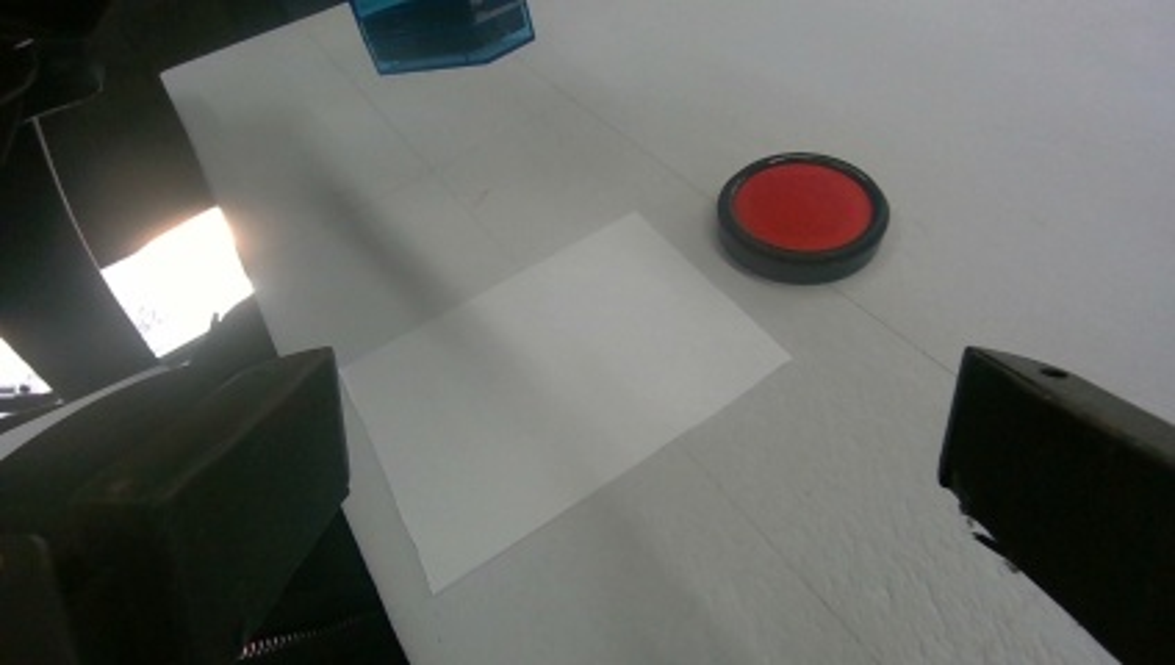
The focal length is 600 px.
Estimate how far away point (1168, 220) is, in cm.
23.7
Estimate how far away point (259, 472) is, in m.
0.062
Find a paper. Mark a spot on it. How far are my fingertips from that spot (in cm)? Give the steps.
Where the fingertips would meet: at (634, 366), depth ≈ 11.2 cm
Paper: at (519, 400), depth ≈ 22.9 cm
Ahead = object depth − fingertip depth = 22.9 − 11.2 = 11.7 cm
Right of the fingertips ≈ -3.4 cm
Down from the fingertips ≈ 2.0 cm
Straight-line distance = √(ahead² + right² + down²) = √(11.7² + (-3.4)² + 2.0²) = 12.3 cm
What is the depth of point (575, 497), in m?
0.202
